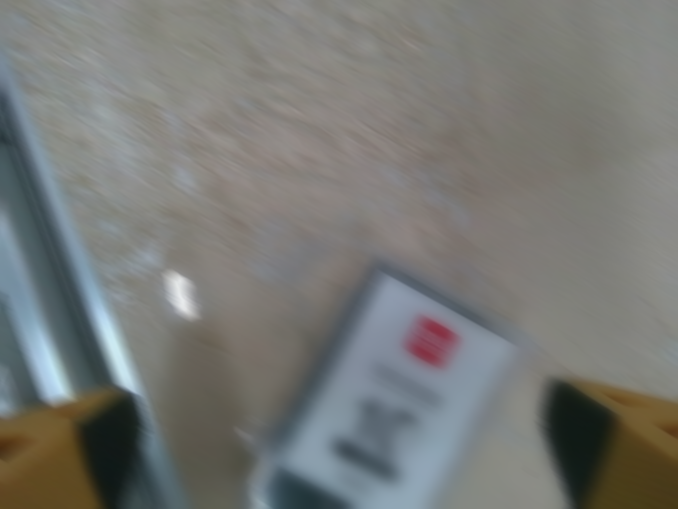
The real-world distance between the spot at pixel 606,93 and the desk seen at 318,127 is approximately 96mm.
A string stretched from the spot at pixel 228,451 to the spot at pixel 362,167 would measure 101mm.
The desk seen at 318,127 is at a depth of 134mm.
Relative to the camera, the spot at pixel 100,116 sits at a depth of 134mm.
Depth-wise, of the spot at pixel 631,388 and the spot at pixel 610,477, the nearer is the spot at pixel 610,477.
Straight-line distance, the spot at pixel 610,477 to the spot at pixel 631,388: 80mm.
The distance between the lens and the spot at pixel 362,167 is 132mm.
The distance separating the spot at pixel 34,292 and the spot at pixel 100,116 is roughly 60mm.
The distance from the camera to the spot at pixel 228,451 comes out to 134mm.
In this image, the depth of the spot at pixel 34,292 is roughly 128mm.
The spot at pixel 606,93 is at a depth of 136mm.
